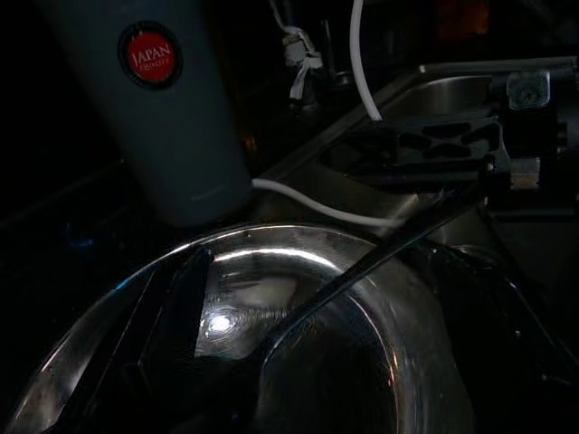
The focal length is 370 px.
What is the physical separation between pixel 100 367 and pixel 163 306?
16mm

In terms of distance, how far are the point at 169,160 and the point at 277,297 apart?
20.4cm

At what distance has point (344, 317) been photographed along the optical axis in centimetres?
17.5

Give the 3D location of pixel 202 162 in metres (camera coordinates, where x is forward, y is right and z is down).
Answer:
(0.350, -0.085, -0.048)

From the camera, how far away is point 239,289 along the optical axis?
0.189 meters

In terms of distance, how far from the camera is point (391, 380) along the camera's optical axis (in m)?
0.160

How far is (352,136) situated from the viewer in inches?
6.85

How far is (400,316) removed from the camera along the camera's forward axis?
163 mm

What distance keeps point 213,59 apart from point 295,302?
249 millimetres

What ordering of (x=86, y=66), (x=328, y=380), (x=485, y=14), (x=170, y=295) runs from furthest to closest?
(x=485, y=14) → (x=86, y=66) → (x=328, y=380) → (x=170, y=295)

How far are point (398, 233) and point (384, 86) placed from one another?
0.552 meters

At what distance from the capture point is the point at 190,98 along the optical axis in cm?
31.7

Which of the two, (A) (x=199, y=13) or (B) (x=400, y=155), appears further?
(A) (x=199, y=13)

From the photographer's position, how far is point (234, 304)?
0.610 feet

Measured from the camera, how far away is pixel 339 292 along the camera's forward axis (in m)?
0.154

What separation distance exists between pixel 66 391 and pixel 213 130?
0.248 metres

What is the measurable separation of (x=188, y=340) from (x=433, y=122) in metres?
0.116

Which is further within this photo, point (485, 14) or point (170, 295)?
point (485, 14)

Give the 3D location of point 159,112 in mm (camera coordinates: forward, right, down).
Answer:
(311, -112, -85)

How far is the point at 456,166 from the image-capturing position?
0.141 m

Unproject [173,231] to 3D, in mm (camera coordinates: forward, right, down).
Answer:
(384, -124, 21)

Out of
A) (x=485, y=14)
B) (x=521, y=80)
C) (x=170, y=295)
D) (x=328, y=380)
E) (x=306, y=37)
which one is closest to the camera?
(x=170, y=295)

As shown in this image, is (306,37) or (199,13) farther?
(306,37)
